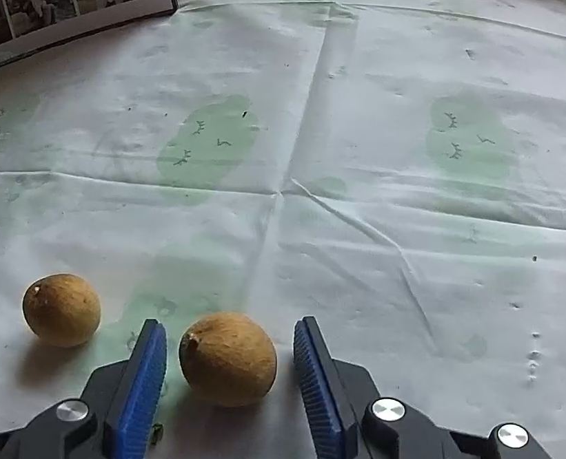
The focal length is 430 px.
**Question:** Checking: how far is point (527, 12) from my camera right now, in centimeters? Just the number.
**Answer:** 26.9

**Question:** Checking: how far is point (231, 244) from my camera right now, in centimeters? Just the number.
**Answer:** 15.7

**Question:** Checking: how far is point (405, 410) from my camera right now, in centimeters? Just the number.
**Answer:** 8.0

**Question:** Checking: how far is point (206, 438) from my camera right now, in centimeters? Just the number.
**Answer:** 11.3

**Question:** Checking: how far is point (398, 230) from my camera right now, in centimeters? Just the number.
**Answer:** 15.4

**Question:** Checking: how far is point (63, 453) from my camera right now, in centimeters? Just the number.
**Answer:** 5.9

